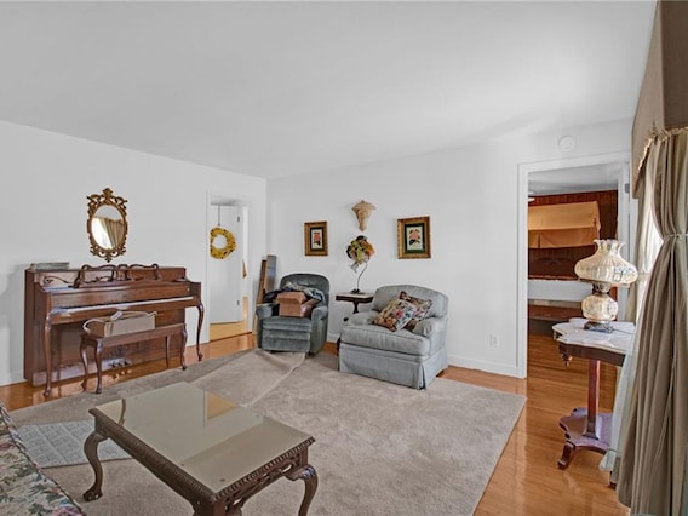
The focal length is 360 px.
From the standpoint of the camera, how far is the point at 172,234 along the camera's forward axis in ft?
14.6

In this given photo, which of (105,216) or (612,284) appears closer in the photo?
(612,284)

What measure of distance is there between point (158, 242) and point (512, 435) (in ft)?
13.4

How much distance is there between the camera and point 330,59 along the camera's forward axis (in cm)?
218

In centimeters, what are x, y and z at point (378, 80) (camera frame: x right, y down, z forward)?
(23, -119, 246)

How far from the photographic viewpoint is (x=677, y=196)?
62.4 inches

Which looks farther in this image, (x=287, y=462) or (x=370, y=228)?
(x=370, y=228)

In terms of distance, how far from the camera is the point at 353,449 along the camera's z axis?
7.58ft

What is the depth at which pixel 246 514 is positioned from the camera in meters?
1.73

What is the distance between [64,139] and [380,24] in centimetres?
340

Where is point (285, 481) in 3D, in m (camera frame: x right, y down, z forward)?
(-0.33, 1.24, 2.01)

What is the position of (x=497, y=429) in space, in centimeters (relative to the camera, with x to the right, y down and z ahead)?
(108, 121, 263)

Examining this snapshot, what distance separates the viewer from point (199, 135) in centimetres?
353

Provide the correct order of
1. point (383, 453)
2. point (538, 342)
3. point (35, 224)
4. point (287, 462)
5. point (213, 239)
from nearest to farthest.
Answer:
point (287, 462) < point (383, 453) < point (35, 224) < point (538, 342) < point (213, 239)

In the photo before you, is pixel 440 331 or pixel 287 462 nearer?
pixel 287 462

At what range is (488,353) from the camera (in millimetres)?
3926

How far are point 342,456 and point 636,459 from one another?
4.76 ft

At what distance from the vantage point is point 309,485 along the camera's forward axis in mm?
1580

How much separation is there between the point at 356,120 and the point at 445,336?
2.33 m

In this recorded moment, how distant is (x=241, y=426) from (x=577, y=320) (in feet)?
8.18

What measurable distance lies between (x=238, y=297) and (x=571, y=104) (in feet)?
17.7

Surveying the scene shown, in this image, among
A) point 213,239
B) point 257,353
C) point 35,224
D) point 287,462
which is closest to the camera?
point 287,462

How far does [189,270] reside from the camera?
467 centimetres
